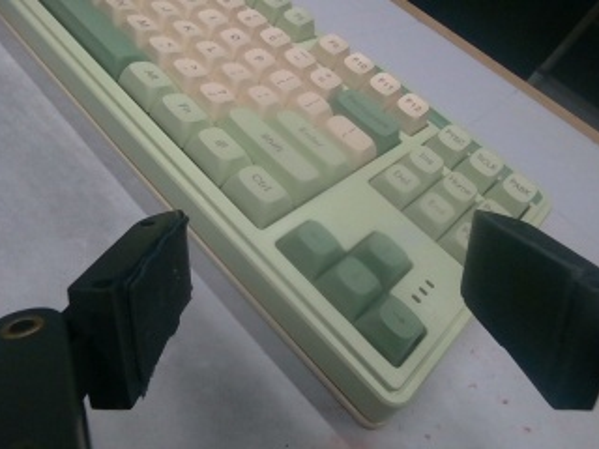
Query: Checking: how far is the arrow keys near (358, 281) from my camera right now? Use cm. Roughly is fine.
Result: about 14 cm
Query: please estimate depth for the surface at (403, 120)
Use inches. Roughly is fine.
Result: about 8 in
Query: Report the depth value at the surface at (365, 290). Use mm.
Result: about 135 mm
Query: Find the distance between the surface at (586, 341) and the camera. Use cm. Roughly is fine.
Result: about 7 cm
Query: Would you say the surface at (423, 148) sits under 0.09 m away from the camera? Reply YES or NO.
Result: NO
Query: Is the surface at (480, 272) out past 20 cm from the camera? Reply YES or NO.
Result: NO
